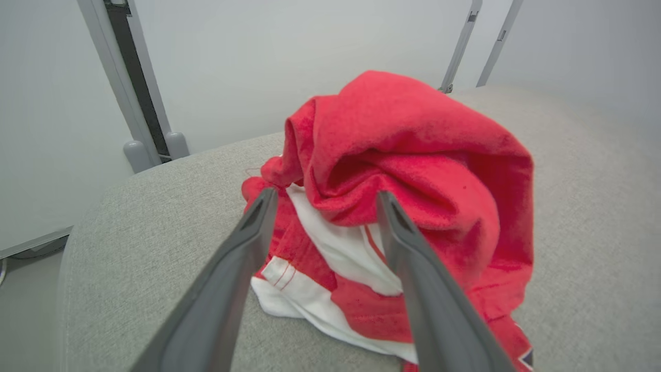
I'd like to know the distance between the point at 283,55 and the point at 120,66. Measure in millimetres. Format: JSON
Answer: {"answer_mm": 326}
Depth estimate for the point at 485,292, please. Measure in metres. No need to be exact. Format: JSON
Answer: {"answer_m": 0.14}
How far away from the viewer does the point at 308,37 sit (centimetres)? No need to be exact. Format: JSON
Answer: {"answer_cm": 61}
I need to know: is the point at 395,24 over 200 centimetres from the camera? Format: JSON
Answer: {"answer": false}
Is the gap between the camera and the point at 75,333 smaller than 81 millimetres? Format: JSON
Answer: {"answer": false}
